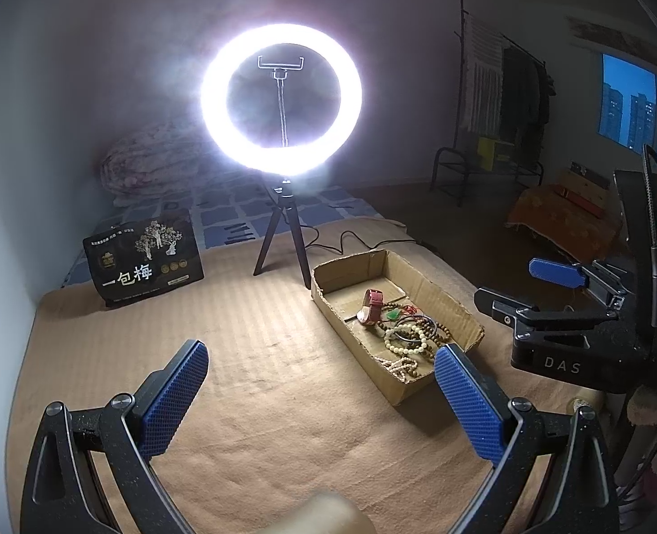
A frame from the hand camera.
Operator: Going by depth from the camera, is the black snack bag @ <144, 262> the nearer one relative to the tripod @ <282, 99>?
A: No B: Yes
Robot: A
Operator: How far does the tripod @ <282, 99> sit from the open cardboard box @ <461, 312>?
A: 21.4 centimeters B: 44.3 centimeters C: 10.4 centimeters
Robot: B
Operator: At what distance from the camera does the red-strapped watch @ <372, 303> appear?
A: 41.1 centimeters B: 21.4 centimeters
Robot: A
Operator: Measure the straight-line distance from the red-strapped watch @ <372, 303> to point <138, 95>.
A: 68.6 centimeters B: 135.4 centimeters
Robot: B
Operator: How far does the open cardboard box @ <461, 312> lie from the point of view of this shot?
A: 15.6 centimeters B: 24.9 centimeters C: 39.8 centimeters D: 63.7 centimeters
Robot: C
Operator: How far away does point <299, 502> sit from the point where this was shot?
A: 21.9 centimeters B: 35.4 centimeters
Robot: A
